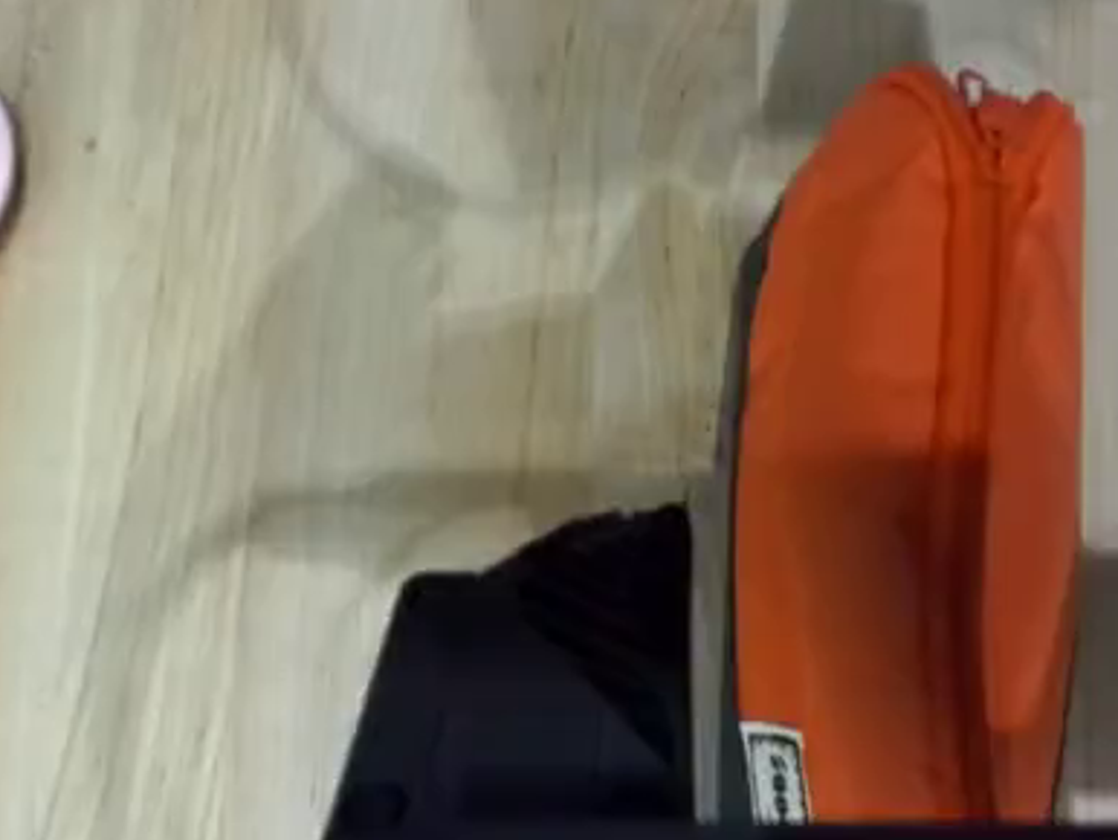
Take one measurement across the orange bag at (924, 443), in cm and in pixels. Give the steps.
Actual size ≈ 7.6 cm
Opposite edges: (741, 439), (1079, 448)
Size in the image = √((1079 - 741)² + (448 - 439)²) = 338 px
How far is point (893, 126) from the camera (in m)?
0.232
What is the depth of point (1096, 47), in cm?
32.3
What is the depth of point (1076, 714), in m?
0.288
